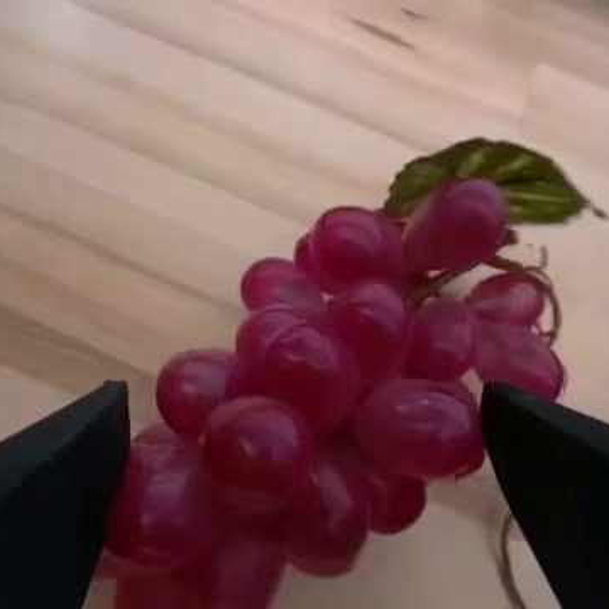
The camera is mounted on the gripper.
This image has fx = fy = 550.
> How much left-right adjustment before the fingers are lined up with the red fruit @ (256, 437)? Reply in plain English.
The left/right displacement of the red fruit @ (256, 437) relative to the tool tip is 1.2 cm left.
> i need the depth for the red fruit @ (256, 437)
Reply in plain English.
In camera coordinates, the red fruit @ (256, 437) has a depth of 9.0 cm.
